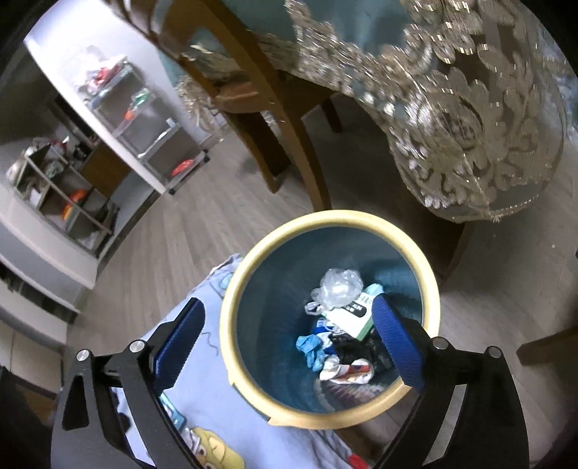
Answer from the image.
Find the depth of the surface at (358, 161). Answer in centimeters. ~70.3 centimeters
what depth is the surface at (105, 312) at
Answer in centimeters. ~101.6 centimeters
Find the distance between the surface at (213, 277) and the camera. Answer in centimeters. ~38.3 centimeters
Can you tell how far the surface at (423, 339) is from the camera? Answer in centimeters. ~6.9 centimeters
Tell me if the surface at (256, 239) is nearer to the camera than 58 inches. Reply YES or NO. YES
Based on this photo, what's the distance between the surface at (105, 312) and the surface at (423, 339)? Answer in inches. ~64.2 inches
